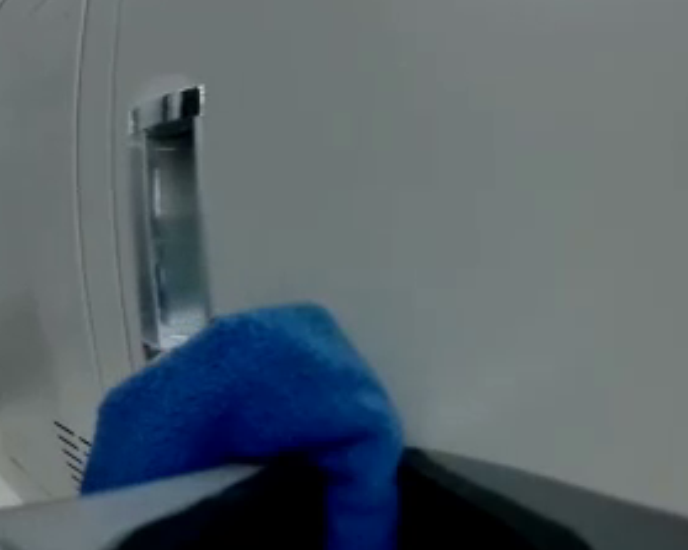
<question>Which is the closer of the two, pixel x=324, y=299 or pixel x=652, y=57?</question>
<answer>pixel x=652, y=57</answer>
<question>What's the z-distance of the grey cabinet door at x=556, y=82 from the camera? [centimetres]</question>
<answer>about 8 centimetres</answer>
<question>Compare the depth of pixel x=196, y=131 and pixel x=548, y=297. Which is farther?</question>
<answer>pixel x=196, y=131</answer>
